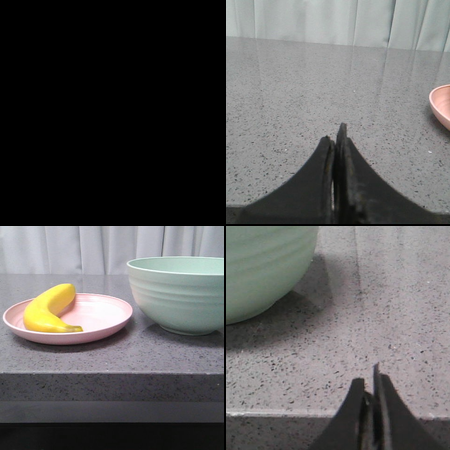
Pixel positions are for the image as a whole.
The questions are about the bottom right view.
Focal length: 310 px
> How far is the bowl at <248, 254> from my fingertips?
0.135 m in a straight line.
